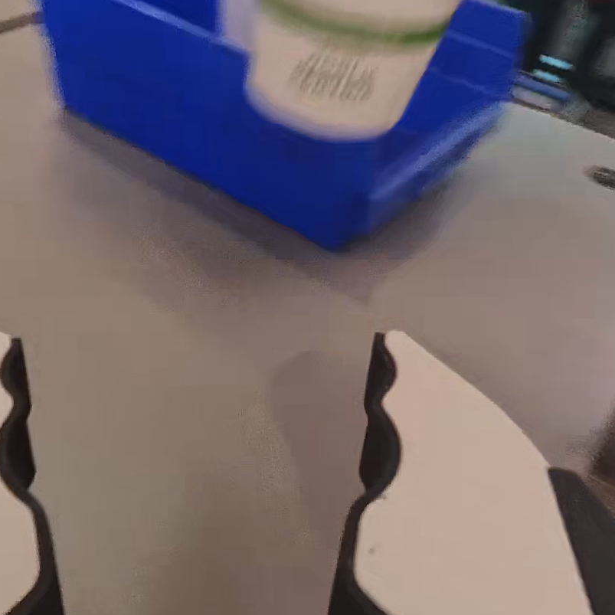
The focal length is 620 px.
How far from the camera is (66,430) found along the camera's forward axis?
0.27 metres

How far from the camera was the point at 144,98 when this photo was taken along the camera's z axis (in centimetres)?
42.5

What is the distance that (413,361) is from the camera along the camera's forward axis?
11.7 centimetres

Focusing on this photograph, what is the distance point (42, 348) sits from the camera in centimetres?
30.0

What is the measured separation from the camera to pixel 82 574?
22.0cm

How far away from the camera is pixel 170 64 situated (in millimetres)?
393

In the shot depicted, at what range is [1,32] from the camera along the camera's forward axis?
0.57 metres
